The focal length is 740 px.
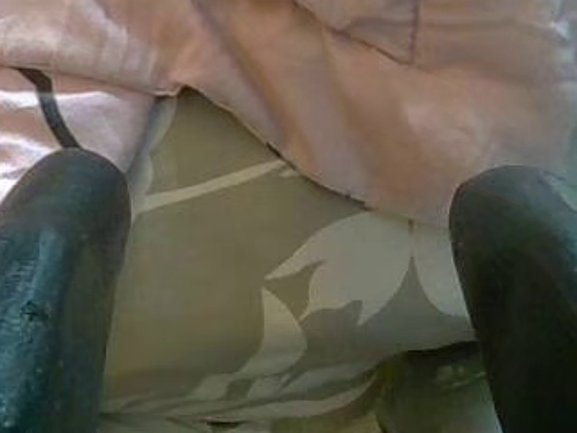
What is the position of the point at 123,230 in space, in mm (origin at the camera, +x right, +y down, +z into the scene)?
(-24, 2, 104)

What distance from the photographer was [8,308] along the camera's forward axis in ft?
0.203

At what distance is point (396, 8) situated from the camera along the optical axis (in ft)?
0.575

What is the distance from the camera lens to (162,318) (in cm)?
23.3

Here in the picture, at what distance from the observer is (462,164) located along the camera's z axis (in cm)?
19.1

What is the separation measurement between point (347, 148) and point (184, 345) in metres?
0.089

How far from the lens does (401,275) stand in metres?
0.225

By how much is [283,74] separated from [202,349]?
98 mm

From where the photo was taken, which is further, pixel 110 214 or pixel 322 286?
pixel 322 286

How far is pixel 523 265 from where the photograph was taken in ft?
0.268

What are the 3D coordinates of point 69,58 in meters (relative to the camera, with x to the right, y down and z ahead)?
(-0.062, -0.045, 0.199)

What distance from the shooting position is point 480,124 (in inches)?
7.31

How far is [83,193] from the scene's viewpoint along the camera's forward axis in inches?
3.40

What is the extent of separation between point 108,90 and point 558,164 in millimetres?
126

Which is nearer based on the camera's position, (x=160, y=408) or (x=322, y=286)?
(x=322, y=286)

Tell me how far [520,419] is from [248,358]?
0.167 meters

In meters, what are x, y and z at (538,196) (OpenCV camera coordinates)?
(0.029, -0.002, 0.087)

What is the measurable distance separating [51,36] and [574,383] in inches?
6.76

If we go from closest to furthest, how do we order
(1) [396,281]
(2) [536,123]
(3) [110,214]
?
(3) [110,214] < (2) [536,123] < (1) [396,281]

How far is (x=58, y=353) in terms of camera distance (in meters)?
0.063

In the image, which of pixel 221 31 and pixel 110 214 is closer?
pixel 110 214

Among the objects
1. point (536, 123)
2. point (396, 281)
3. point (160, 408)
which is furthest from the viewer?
point (160, 408)

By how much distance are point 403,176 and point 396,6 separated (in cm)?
4.7
